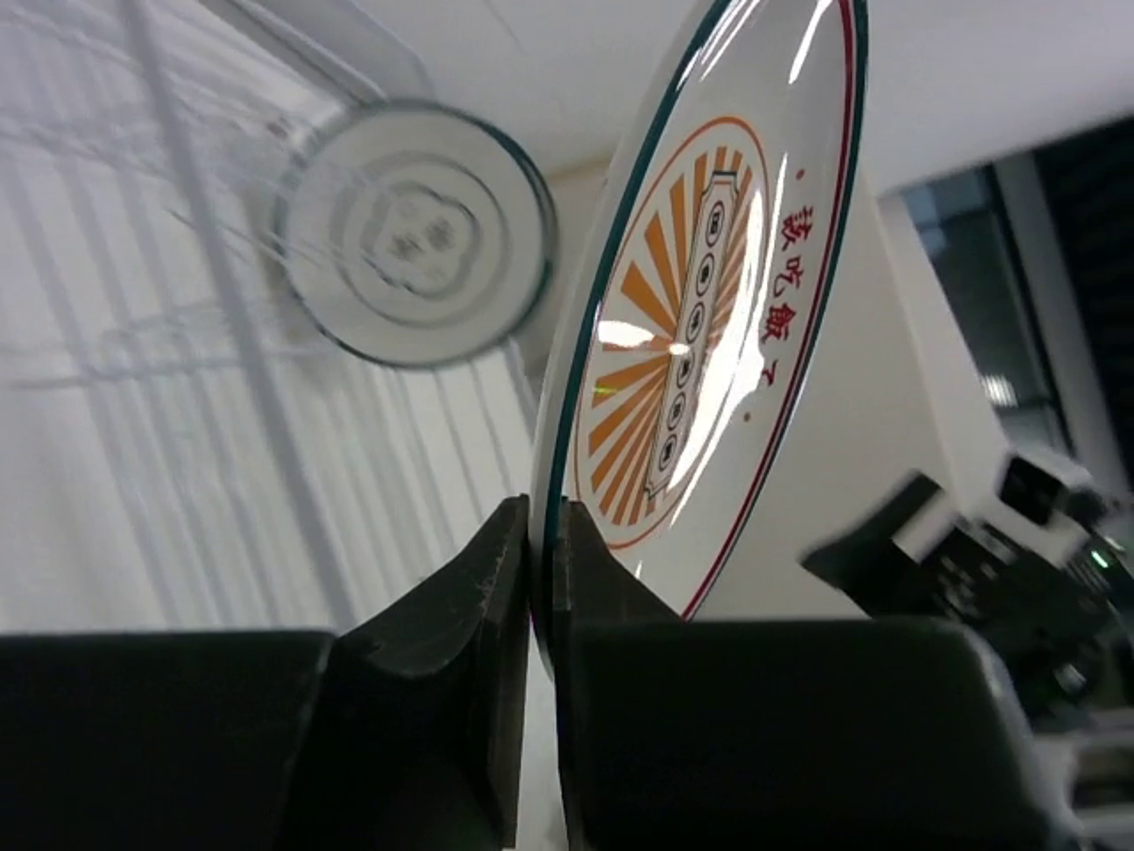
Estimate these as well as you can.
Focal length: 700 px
| the plate located at (415, 229) - width | 19.0 cm |
| closer to camera (the plate located at (415, 229) vs the dish rack) | The dish rack |
